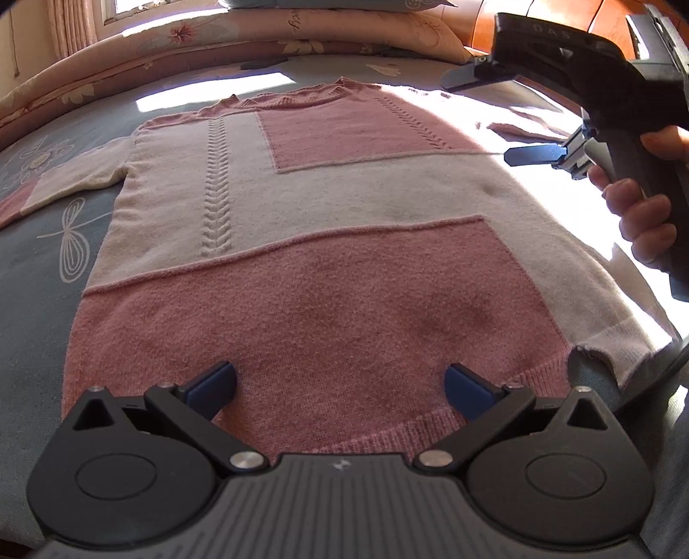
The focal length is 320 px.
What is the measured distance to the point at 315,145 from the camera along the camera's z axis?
11.88 inches

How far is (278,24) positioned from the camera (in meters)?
0.669

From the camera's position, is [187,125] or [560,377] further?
[187,125]

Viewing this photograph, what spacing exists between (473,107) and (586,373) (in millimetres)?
465

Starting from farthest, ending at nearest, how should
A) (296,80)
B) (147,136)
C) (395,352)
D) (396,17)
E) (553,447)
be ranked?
1. (396,17)
2. (296,80)
3. (147,136)
4. (395,352)
5. (553,447)

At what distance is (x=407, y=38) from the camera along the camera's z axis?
0.767 meters

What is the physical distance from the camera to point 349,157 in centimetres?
28.4

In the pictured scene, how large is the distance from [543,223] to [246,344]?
0.835 ft

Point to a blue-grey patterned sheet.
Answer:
(38,257)

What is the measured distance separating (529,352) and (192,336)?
187mm

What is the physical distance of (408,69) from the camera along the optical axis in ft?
2.137

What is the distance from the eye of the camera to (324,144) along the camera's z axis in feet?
0.991

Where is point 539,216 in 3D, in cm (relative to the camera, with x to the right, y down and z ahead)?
(17.9, -6.7, 24.5)

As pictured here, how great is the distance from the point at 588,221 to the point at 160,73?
42.24 inches

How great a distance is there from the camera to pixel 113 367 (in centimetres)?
13.9

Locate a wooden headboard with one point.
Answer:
[563,10]

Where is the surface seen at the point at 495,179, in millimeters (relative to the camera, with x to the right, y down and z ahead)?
(151, -108, 277)

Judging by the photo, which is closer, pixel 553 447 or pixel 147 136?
pixel 553 447

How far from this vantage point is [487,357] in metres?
0.158

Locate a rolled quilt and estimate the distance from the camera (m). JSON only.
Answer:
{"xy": [206, 34], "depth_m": 0.634}
